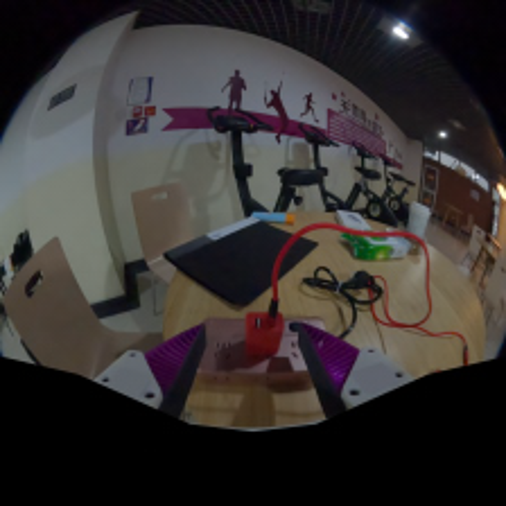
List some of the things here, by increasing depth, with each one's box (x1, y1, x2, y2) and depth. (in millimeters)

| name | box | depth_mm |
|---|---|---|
| black power cable | [303, 267, 382, 339] | 315 |
| black mouse pad | [165, 221, 316, 307] | 396 |
| green tissue pack | [341, 233, 411, 260] | 456 |
| white box | [337, 210, 373, 230] | 647 |
| wooden chair | [131, 183, 192, 314] | 1105 |
| black exercise bike | [208, 106, 323, 217] | 1258 |
| black exercise bike | [346, 142, 398, 228] | 2702 |
| black exercise bike | [380, 154, 416, 226] | 3391 |

